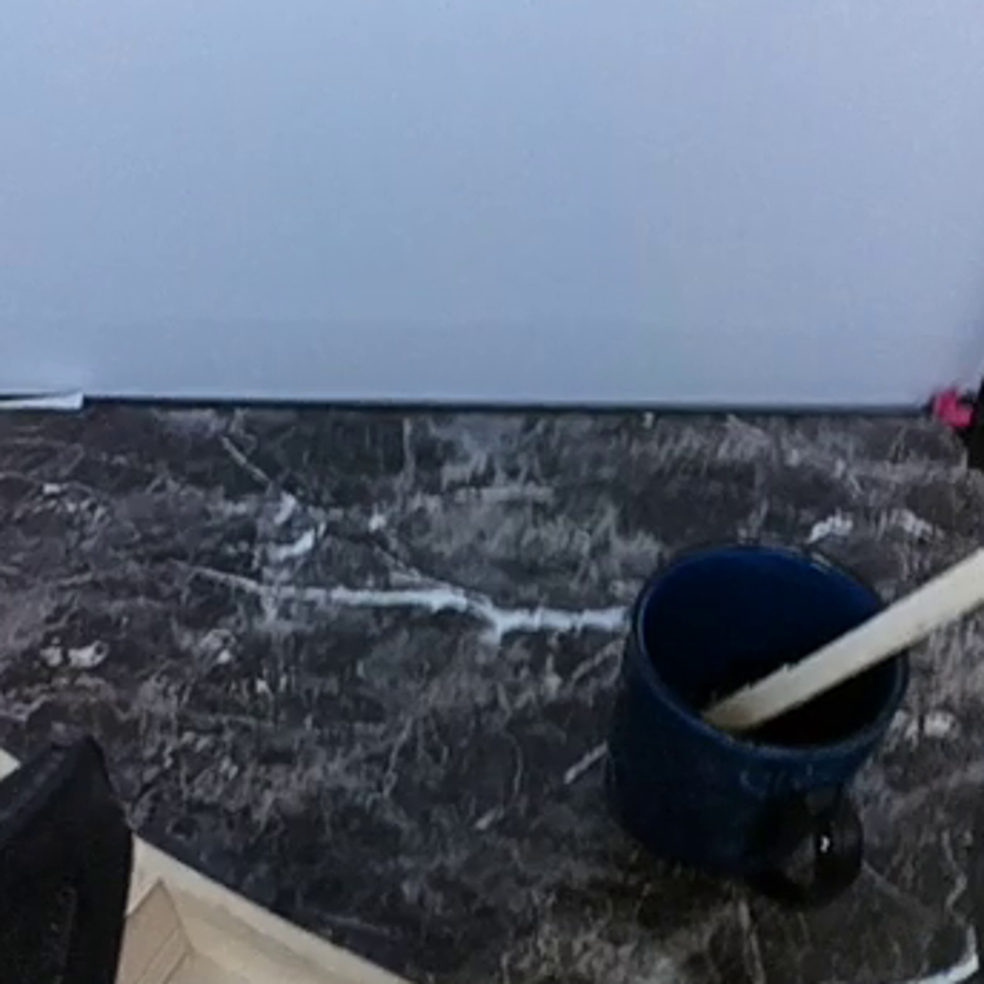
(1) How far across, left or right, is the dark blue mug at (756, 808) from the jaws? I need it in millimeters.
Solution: It's 67 millimeters to the right.
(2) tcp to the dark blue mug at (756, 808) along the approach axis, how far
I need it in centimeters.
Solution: Something like 9.6 centimeters.
